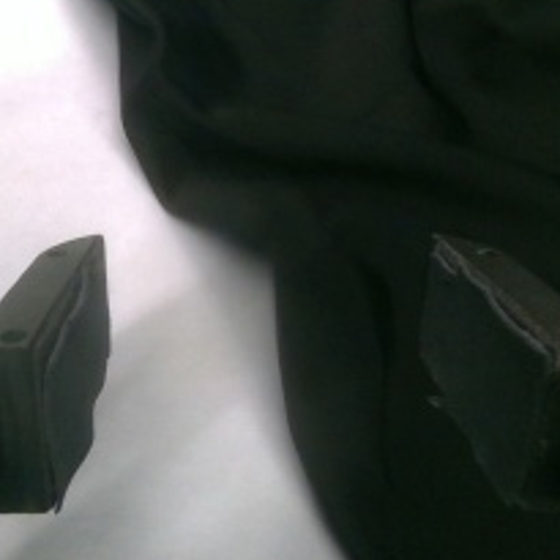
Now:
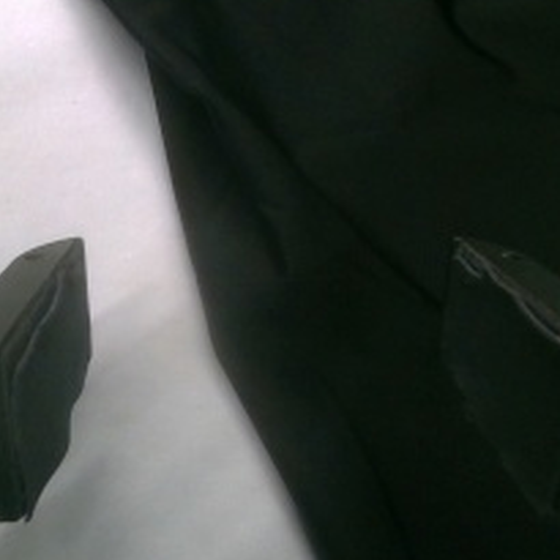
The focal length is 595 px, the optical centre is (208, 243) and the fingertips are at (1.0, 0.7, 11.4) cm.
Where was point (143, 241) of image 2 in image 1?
[119, 250]
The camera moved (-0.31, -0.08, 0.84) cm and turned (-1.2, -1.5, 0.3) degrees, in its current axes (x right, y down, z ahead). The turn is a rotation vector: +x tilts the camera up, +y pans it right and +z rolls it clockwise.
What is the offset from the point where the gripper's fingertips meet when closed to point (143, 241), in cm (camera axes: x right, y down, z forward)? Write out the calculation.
Match in image 1: (119, 250)
Lens distortion: small
Without the rotation = (119, 250) rotated by (1.2, 1.5, -0.3) degrees = (135, 238)
Parallax in x = 135 - 143 = -8 px, too small to triangulate
Estimated depth ~ 13.2 cm
Right of the camera = (x - centre x) * depth / focal length = (143 - 208) * 13.2 / 595 = -1.4 cm
Down from the camera = (y - centre y) * depth / focal length = (241 - 243) * 13.2 / 595 = 0.0 cm
Offset = (right, down, depth) - fingertips = (-1.4, 0.0, 13.2) - (1.0, 0.7, 11.4) = (-2.4, -0.7, 1.8) cm
Is that point where the fingertips would close? no
